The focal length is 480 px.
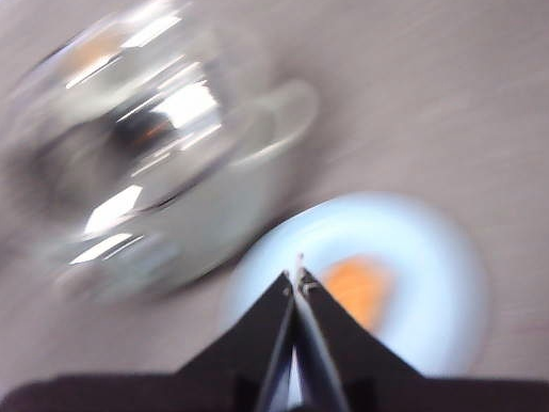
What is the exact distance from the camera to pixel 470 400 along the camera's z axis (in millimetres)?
55

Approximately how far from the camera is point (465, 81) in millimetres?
529

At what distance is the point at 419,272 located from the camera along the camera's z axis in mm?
426

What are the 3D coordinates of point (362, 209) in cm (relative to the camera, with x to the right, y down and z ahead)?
(8.5, 0.4, 45.6)

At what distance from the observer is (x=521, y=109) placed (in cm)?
49.5

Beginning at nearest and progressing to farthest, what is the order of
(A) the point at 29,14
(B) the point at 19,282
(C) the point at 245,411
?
(C) the point at 245,411 → (B) the point at 19,282 → (A) the point at 29,14

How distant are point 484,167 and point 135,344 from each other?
1.233 feet

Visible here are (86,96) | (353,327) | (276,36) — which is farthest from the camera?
(276,36)

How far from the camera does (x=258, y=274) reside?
0.447 meters

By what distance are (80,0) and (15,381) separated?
0.578 metres

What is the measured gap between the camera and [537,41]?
535mm

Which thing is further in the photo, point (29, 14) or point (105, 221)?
point (29, 14)

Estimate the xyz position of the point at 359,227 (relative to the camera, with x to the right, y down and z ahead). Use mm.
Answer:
(81, 21, 456)

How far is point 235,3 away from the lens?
27.06 inches

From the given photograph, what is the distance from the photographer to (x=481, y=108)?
50.7 cm

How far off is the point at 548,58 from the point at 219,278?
43.1cm

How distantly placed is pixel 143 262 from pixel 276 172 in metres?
0.151

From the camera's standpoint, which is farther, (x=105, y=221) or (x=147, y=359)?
(x=147, y=359)

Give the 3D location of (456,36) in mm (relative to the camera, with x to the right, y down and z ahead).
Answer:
(220, -204, 566)

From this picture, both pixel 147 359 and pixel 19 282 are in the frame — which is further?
pixel 19 282

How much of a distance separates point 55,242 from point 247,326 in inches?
12.74

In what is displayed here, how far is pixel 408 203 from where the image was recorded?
0.469 m

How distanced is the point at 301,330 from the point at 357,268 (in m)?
0.287
